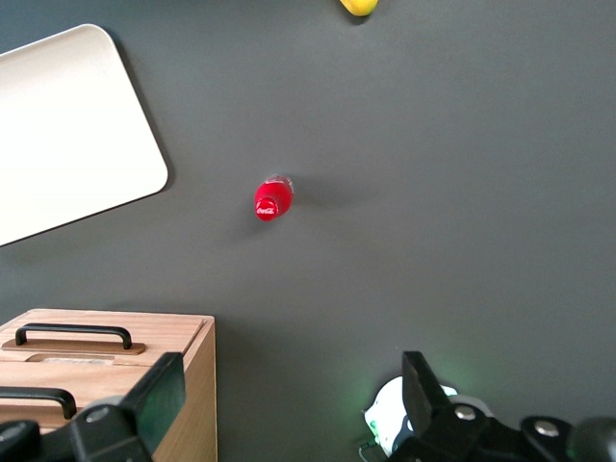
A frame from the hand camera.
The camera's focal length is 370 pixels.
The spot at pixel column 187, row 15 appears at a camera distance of 54.9cm.
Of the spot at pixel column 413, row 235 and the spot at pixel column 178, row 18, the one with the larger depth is the spot at pixel column 413, row 235.
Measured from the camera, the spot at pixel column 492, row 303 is 68.6cm away.
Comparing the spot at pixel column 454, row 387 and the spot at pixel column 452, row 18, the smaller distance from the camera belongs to the spot at pixel column 452, row 18.
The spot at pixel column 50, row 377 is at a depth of 48.8cm.
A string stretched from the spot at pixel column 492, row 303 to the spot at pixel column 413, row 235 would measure 20.7cm.
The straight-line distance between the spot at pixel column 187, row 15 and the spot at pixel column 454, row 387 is 80.7cm.
